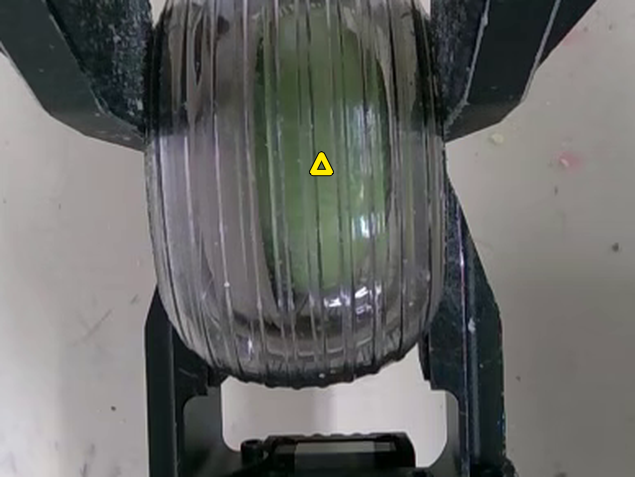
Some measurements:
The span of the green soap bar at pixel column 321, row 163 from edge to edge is 0.02 m.
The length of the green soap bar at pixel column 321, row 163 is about 0.04 m.
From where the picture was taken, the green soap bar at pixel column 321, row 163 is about 0.08 m away.
